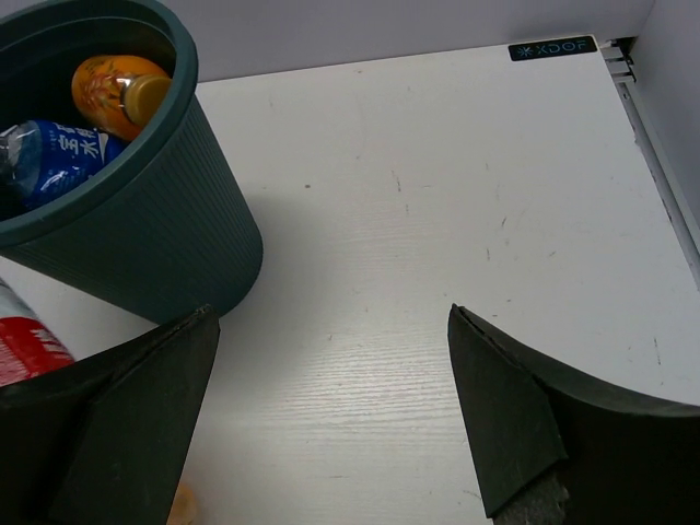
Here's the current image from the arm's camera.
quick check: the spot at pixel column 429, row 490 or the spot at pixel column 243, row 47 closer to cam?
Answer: spot at pixel column 429, row 490
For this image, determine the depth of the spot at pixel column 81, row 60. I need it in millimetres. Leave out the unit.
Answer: 386
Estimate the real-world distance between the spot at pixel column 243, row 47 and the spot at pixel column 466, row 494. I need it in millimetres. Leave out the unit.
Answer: 607
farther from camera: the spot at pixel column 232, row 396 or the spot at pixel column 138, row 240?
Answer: spot at pixel column 232, row 396
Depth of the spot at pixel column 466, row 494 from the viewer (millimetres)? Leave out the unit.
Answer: 354
